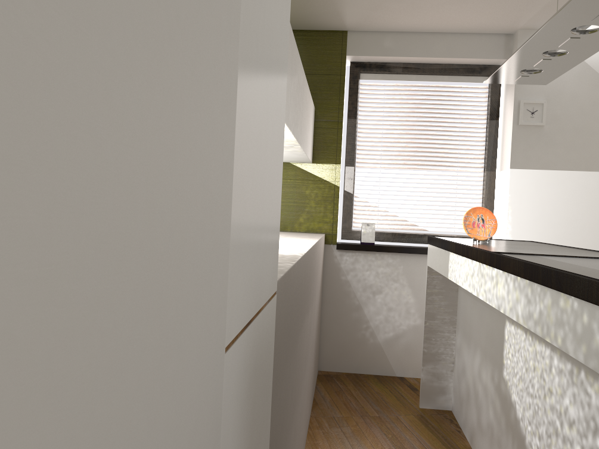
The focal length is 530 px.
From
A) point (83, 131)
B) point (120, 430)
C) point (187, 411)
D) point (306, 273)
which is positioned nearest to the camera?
point (83, 131)

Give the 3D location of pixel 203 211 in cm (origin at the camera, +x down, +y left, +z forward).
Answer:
(-1, 10, 54)

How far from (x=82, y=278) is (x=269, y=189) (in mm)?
727

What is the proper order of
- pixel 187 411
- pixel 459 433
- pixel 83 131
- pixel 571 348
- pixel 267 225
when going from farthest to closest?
pixel 459 433
pixel 571 348
pixel 267 225
pixel 187 411
pixel 83 131

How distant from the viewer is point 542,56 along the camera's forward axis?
2.33 metres

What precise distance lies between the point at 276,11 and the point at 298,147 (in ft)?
7.09

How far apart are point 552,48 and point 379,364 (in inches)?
106

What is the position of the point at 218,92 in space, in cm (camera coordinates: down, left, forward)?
(-14, 9, 57)

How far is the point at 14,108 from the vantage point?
226 mm

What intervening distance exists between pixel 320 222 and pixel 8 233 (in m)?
3.94

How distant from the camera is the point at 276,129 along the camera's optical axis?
106 cm

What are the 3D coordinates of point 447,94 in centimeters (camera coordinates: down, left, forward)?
(-104, -118, 424)

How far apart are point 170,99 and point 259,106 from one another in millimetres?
440

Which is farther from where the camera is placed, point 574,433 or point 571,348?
point 574,433

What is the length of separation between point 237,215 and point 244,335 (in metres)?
0.21

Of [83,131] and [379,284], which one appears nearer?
[83,131]

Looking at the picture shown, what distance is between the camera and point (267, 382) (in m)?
1.12

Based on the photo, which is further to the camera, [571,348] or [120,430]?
[571,348]

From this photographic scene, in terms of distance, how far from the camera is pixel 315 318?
3265 mm

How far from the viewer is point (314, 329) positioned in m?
3.26

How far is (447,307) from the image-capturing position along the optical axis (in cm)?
344

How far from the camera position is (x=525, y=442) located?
2.10 meters

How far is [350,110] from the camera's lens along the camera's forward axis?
4269mm
